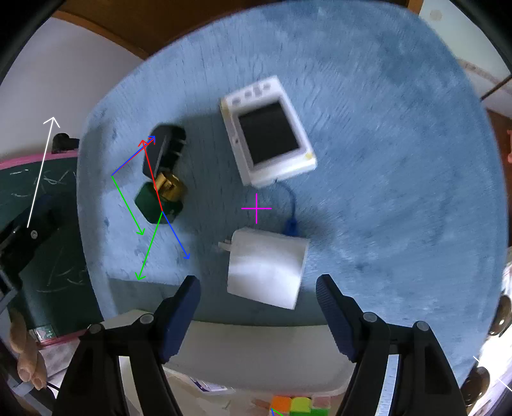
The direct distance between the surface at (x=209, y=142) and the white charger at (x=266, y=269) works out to 124 millimetres.
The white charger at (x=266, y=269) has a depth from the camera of 135 millimetres.
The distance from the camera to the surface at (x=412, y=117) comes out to 113 millimetres.
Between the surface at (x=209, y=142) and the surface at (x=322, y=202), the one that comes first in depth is the surface at (x=322, y=202).
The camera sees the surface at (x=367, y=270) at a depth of 140 millimetres.
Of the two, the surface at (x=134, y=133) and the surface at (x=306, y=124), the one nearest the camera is the surface at (x=306, y=124).
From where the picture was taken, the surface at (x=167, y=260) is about 195 millimetres away.
